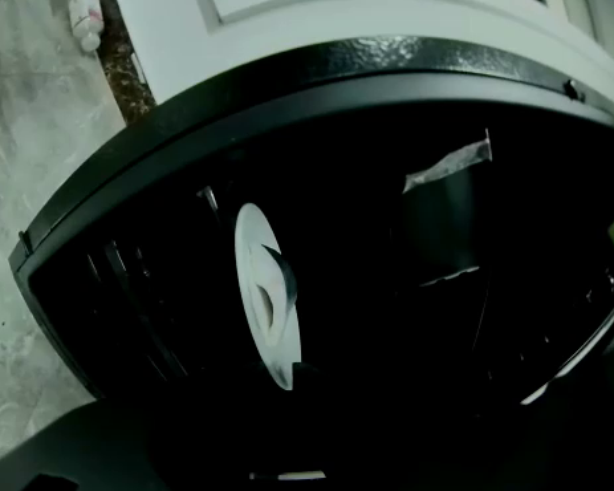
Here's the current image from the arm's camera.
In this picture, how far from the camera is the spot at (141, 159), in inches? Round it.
3in
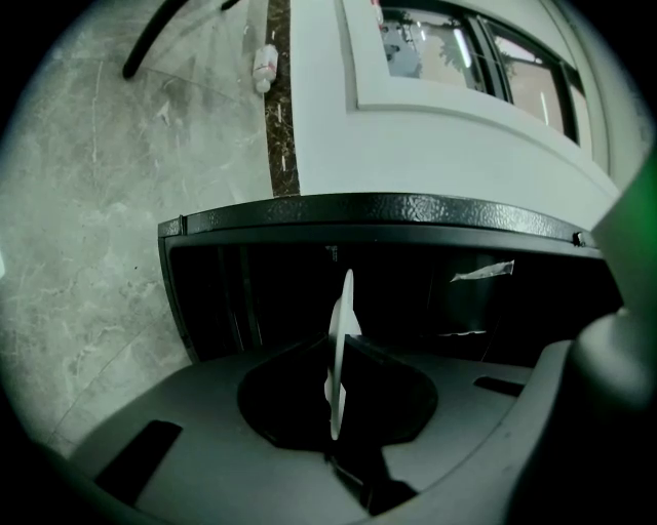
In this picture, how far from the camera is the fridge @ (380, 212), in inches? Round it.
4in
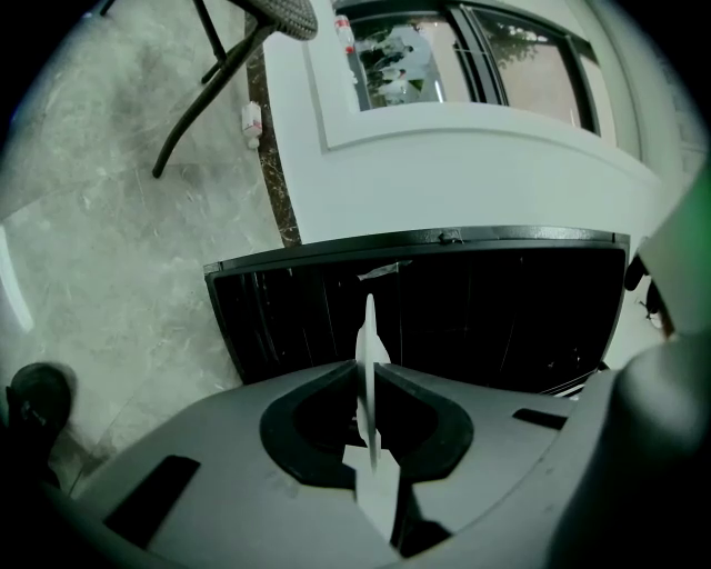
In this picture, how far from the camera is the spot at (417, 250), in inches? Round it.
8in
